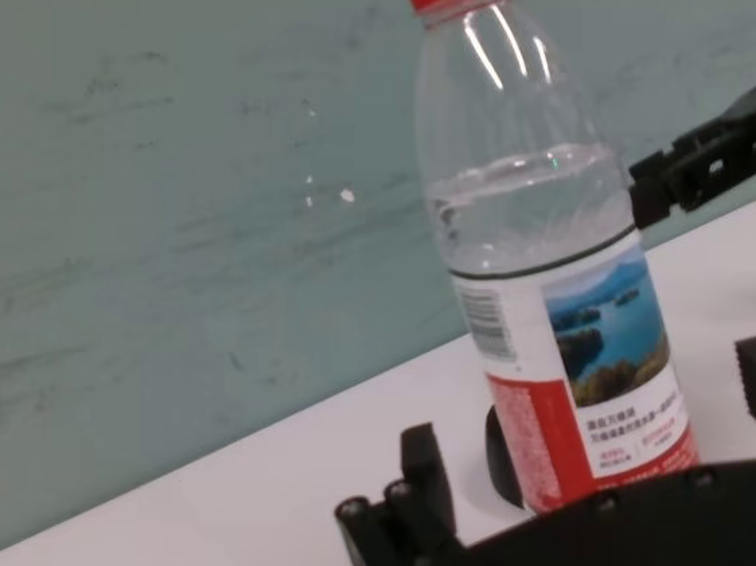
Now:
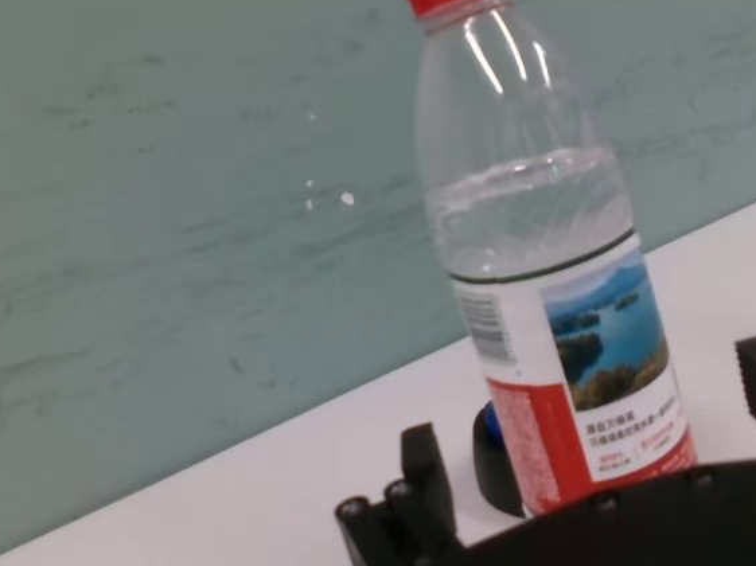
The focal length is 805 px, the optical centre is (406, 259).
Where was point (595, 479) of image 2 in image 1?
[596, 475]
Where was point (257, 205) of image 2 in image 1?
[257, 201]
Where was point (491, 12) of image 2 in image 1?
[491, 7]
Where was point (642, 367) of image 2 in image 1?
[642, 364]
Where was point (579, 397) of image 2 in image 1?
[579, 393]
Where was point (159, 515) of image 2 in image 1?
[159, 512]
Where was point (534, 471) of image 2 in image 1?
[535, 467]
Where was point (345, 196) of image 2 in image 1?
[344, 193]
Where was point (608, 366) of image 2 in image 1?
[609, 362]
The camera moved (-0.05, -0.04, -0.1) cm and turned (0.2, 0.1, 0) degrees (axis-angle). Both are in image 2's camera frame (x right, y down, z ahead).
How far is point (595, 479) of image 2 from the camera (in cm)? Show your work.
In image 1: (596, 475)
Lens distortion: small
With the camera's turn undone = (596, 475) rotated by (-0.2, -0.1, 0) degrees = (595, 478)
Parallax in y = 478 - 479 = -1 px, too small to triangulate
Depth ~ 25.5 cm
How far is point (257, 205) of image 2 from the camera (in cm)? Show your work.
In image 1: (257, 201)
Lens distortion: small
With the camera's turn undone = (257, 201) rotated by (-0.2, -0.1, 0) degrees = (256, 204)
Parallax in x = 256 - 257 = -1 px, too small to triangulate
Depth ~ 51.5 cm
